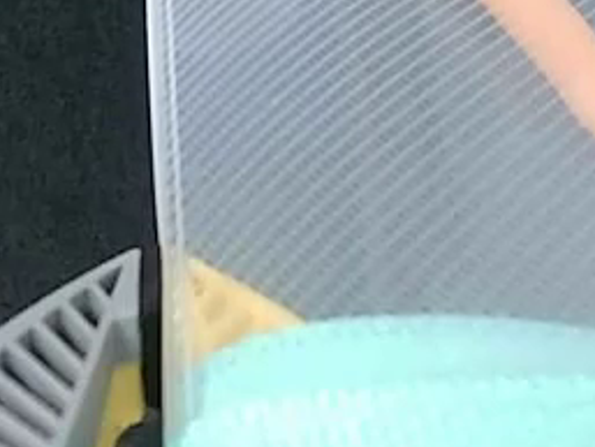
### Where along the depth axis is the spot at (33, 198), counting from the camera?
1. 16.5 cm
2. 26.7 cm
2

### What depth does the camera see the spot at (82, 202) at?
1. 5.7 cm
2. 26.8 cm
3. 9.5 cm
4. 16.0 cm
2

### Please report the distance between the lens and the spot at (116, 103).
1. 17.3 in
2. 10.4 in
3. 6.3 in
2

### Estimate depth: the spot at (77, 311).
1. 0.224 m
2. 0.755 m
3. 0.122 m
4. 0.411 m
3

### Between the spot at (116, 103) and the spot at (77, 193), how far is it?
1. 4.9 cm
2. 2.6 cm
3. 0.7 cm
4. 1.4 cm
2

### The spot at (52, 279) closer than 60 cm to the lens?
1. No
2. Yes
2

